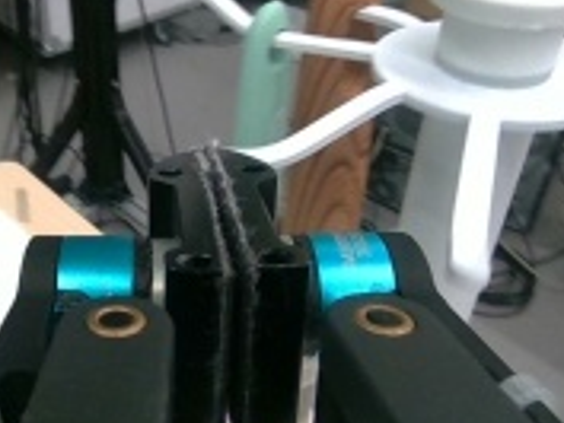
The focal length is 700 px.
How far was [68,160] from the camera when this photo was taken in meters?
1.714

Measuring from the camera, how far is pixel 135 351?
6.3 centimetres

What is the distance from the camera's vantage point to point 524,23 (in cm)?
11.5

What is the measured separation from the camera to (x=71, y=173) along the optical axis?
1.709 m

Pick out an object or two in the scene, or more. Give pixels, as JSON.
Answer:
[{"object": "wooden utensil", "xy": [342, 71]}]

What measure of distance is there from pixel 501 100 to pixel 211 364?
70mm

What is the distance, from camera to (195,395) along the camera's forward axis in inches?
3.22

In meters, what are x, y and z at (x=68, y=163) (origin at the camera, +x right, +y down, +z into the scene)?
(-0.545, -0.122, 1.713)

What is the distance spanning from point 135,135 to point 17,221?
90.2 cm

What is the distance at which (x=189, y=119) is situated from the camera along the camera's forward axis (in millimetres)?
2133

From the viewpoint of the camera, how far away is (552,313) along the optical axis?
5.299 ft

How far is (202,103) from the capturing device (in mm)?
2219

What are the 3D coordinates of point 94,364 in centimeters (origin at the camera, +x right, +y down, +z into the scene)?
(-1.7, 1.4, 6.0)

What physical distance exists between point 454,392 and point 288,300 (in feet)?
0.075
